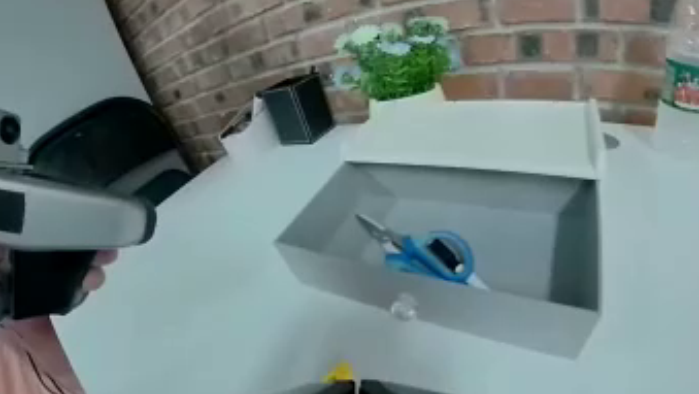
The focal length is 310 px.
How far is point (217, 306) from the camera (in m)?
0.30
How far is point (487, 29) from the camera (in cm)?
40.3
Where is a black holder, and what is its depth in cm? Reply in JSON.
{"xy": [293, 102], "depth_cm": 53.0}
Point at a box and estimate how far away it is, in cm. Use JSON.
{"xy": [528, 225], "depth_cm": 26.1}
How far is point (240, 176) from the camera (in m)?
0.56
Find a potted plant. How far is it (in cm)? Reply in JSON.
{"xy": [405, 60], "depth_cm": 39.8}
